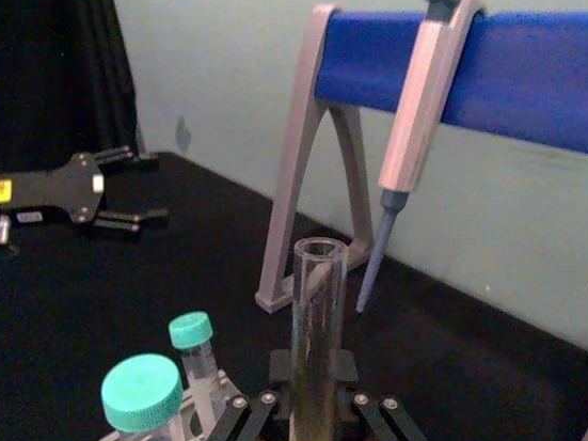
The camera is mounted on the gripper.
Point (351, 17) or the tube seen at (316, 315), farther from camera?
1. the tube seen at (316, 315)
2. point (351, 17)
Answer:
2
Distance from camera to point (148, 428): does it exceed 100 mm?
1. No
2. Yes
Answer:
2
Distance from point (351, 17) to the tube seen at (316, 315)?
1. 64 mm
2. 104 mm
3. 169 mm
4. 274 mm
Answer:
4
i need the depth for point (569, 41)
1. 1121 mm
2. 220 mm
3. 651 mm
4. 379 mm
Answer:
2
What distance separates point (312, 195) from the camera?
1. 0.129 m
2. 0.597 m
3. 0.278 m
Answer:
2
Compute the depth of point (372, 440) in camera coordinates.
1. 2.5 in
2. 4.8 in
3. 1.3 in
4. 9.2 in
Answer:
2
